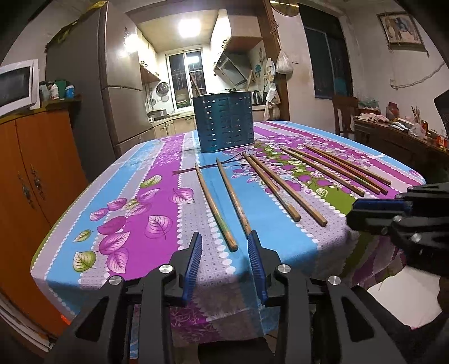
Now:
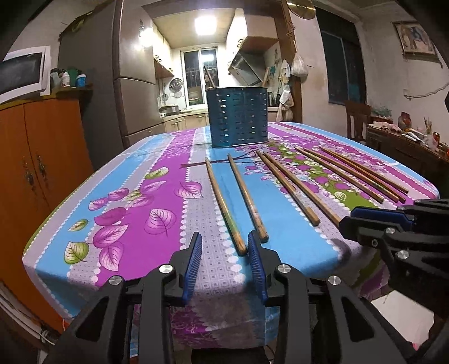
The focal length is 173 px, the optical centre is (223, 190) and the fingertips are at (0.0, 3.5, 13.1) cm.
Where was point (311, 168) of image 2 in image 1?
[295, 167]
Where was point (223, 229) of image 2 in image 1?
[215, 230]
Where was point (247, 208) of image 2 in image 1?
[235, 209]
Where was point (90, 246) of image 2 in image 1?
[97, 254]
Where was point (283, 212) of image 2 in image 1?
[268, 211]
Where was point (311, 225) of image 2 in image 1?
[293, 221]
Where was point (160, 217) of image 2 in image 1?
[158, 223]
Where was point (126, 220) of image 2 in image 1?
[127, 227]
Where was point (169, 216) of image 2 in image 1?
[166, 221]
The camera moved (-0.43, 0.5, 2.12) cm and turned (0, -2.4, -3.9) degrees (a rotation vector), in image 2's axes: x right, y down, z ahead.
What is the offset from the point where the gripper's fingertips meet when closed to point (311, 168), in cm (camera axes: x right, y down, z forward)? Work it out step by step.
In image 1: (295, 167)
Lens distortion: too large to triangulate
Estimated depth ≈ 25.7 cm
Right of the camera ≈ 14.5 cm
Down from the camera ≈ -3.7 cm
Offset = (right, down, depth) - fingertips = (14.5, -3.7, 25.7) - (0.0, 3.5, 13.1) = (14.5, -7.2, 12.6) cm
Between the fingers? no
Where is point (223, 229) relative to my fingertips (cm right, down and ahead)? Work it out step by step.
In image 1: (215, 230)
Lens distortion: small
Without the rotation = (215, 230) rotated by (0, 2.4, 3.9) degrees = (220, 230)
Shift in x = 220 - 223 = -3 px, too small to triangulate
Estimated depth ≈ 15.0 cm
Right of the camera = (x - centre x) × depth / focal length = (223 - 223) × 15.0 / 173 = 0.0 cm
Down from the camera = (y - centre y) × depth / focal length = (229 - 190) × 15.0 / 173 = 3.4 cm
Offset = (right, down, depth) - fingertips = (0.0, 3.4, 15.0) - (0.0, 3.5, 13.1) = (0.0, -0.1, 1.9) cm
Between the fingers? no
